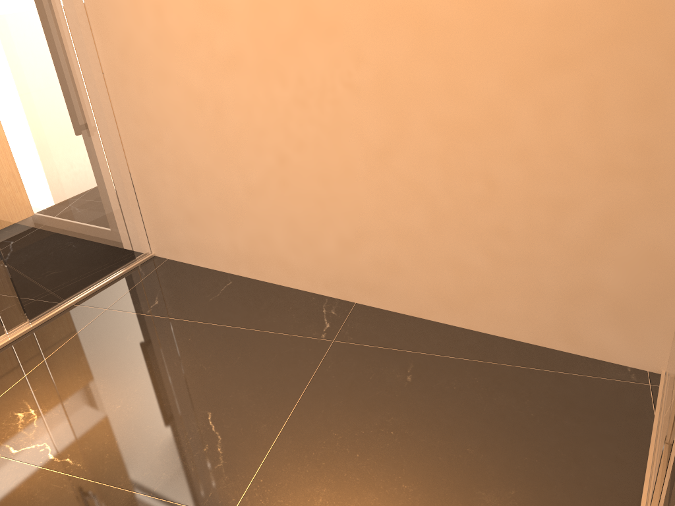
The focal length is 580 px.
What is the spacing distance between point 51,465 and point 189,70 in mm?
1881

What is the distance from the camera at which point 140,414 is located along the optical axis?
2427 mm

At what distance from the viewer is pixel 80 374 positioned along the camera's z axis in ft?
8.88

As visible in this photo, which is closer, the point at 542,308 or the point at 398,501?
the point at 398,501

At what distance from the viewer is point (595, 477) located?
1.94 metres

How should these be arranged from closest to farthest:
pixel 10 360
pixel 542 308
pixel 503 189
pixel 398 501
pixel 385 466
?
1. pixel 398 501
2. pixel 385 466
3. pixel 503 189
4. pixel 542 308
5. pixel 10 360

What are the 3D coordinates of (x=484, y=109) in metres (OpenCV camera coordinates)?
(0.56, -0.55, 2.24)

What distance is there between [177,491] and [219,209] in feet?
5.29

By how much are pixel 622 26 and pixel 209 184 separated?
83.4 inches

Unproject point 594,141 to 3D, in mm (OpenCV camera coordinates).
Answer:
(918, -396, 2085)

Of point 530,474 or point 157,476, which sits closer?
point 530,474

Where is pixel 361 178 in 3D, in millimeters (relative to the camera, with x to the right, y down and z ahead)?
(110, -338, 2667)

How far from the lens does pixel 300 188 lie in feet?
9.44

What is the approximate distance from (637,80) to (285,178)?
62.8 inches

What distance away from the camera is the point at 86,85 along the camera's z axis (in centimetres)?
315

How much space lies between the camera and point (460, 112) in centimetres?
229

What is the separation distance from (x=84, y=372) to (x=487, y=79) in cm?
218

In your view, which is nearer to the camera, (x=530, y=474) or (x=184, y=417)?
(x=530, y=474)

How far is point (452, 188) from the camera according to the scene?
2456mm

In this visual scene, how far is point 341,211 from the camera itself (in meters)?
2.81

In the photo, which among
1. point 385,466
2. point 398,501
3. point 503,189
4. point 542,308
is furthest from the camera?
point 542,308

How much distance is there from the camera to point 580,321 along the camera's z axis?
7.96ft

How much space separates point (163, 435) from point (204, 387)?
29 centimetres
